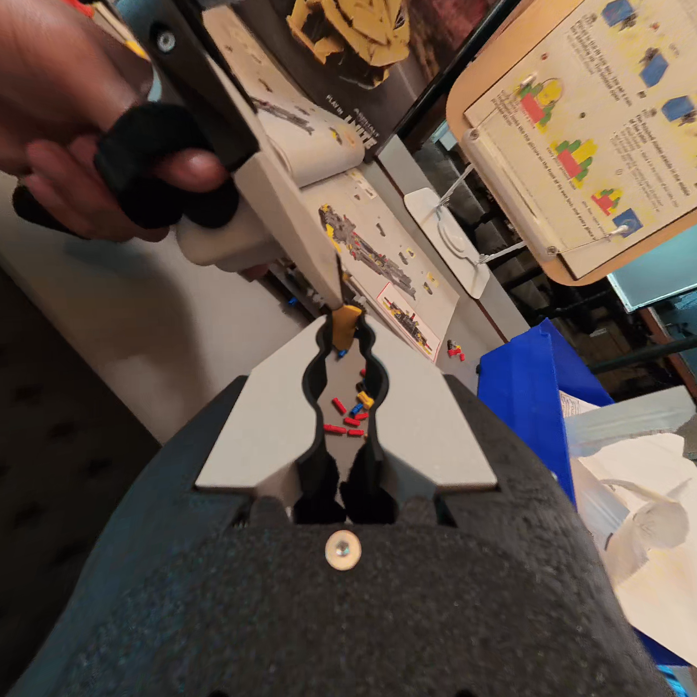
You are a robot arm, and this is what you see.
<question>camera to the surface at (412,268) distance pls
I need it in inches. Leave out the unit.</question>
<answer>17</answer>
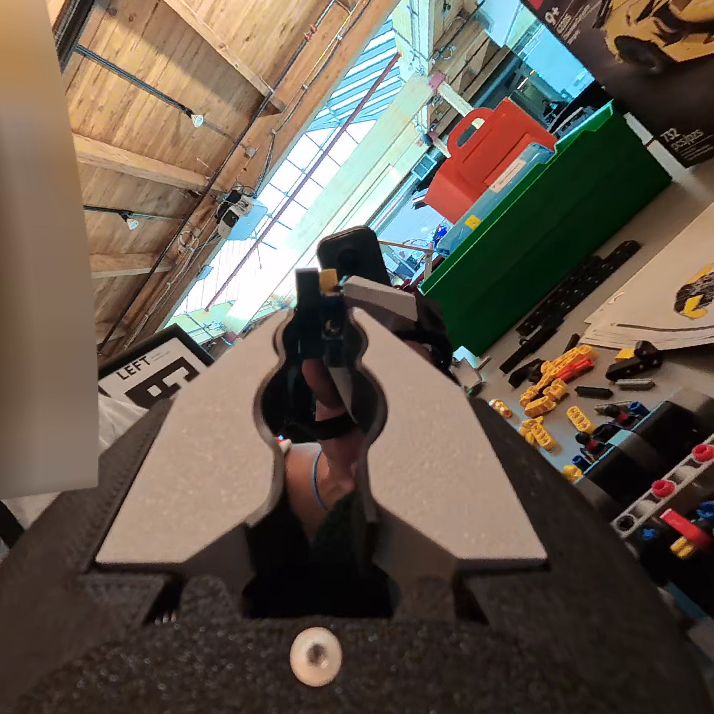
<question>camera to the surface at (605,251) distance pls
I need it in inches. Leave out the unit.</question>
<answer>19</answer>
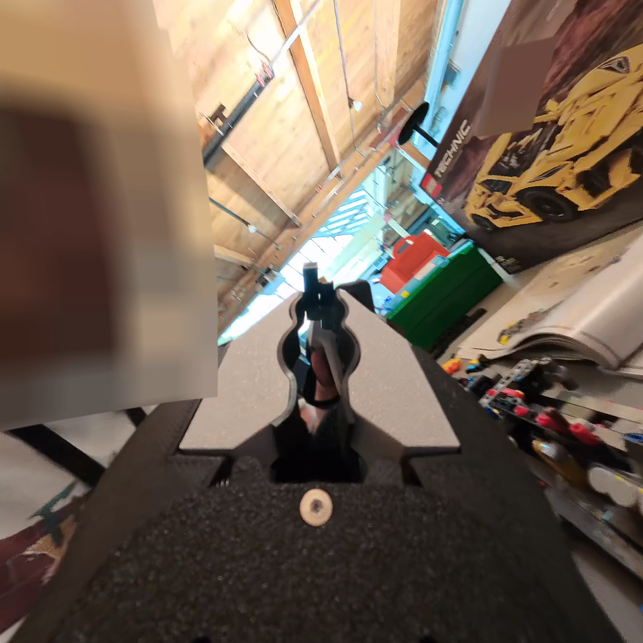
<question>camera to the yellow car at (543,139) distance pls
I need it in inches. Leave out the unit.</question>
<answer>13</answer>
